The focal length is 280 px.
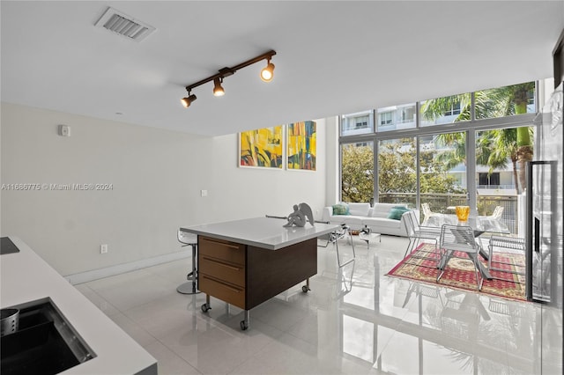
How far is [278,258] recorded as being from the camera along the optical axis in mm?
2705

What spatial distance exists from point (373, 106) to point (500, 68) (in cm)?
129

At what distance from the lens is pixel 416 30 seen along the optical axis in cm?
172

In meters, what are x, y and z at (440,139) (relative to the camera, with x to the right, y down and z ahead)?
(3.86, -1.17, 6.73)

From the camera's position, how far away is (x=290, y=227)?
9.58ft

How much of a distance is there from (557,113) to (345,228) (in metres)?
4.22

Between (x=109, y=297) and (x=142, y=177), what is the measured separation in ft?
5.83

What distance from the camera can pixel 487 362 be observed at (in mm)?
2006

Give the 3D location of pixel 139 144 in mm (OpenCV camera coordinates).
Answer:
(-2150, -646, 4168)

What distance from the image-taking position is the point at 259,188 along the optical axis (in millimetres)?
6105

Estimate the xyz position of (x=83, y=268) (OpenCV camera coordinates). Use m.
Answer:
(-2.61, 1.06, 3.62)

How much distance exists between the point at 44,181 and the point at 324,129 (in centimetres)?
682

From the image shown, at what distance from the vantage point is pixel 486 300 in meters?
3.06

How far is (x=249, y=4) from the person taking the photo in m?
1.47

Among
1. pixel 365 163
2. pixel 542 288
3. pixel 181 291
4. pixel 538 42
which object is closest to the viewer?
pixel 542 288

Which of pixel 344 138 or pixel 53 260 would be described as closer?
pixel 53 260

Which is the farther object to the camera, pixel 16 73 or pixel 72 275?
pixel 72 275

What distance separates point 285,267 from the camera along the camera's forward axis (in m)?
2.80

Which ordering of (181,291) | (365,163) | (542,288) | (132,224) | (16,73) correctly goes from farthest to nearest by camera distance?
1. (365,163)
2. (132,224)
3. (181,291)
4. (16,73)
5. (542,288)

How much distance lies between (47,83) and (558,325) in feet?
12.5

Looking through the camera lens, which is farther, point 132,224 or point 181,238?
point 132,224

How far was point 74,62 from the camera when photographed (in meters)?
2.12

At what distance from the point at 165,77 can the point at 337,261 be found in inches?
144
